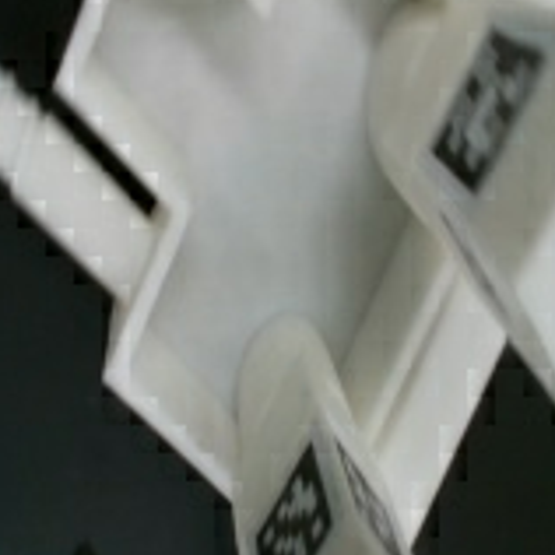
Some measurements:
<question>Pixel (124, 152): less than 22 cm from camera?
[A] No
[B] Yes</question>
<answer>[B]</answer>
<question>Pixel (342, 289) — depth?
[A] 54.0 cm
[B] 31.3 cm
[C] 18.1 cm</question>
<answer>[C]</answer>
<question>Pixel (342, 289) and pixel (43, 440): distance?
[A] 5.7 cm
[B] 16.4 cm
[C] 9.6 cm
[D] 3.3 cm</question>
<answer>[C]</answer>
